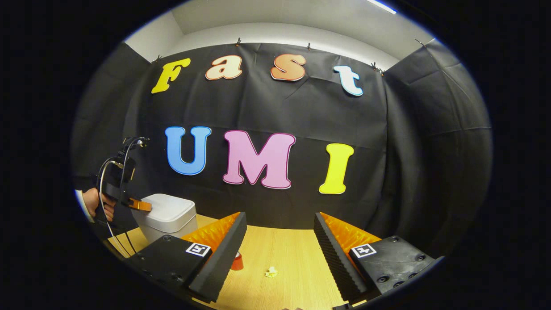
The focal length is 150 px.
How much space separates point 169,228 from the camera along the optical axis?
269 millimetres

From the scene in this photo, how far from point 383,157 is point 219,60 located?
1.321 metres

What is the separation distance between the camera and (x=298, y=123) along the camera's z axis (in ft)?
2.394

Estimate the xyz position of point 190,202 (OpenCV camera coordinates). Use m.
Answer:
(-0.325, 0.203, 0.446)

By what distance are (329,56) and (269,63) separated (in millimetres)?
522

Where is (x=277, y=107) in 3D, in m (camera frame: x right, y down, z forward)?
(0.010, -0.289, 0.734)

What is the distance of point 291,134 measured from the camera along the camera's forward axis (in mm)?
726

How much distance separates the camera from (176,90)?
2.228ft

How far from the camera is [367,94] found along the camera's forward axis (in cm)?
78.0

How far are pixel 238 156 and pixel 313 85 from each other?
25.77 inches

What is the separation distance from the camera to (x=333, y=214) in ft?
2.454

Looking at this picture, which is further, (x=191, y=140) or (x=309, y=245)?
(x=191, y=140)

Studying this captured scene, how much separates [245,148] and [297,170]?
299 mm

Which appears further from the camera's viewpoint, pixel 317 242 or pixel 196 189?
pixel 196 189

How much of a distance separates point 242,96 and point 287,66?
0.399 m

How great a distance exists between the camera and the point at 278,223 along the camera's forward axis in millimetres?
769

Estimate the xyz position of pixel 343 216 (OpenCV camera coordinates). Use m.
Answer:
(0.428, 0.440, 0.746)

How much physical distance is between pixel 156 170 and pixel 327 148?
3.624 feet

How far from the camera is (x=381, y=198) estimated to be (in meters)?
0.720

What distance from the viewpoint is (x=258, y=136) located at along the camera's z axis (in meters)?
0.724

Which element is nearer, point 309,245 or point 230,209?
point 309,245
